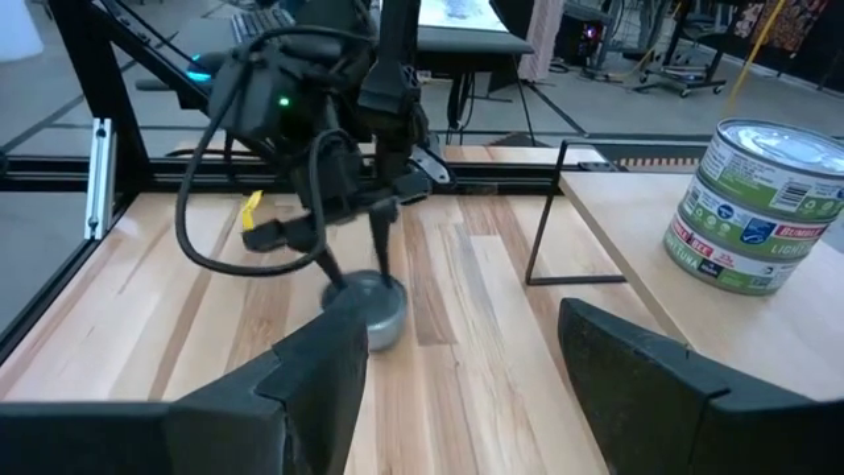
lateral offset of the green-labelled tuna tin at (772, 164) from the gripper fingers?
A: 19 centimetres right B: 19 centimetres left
A
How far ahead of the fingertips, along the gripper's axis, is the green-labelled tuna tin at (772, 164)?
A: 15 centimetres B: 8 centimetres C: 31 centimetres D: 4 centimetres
A
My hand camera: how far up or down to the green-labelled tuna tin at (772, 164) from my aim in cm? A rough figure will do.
1 centimetre up
